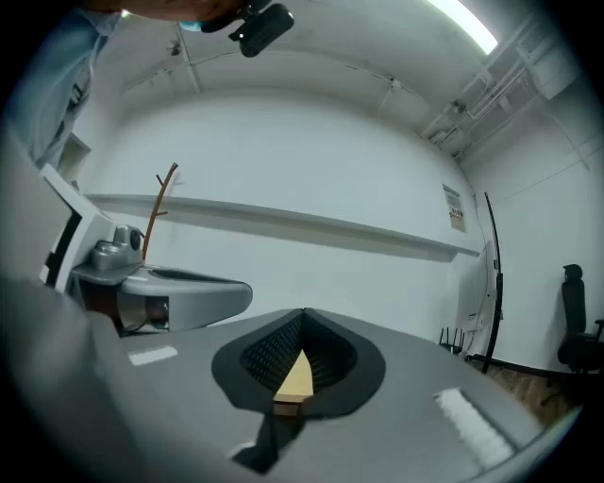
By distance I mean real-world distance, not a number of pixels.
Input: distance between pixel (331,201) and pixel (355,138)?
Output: ~81.4 centimeters
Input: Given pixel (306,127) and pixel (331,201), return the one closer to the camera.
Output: Pretty sure it's pixel (331,201).
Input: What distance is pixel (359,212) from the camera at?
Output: The depth is 95.5 centimeters.
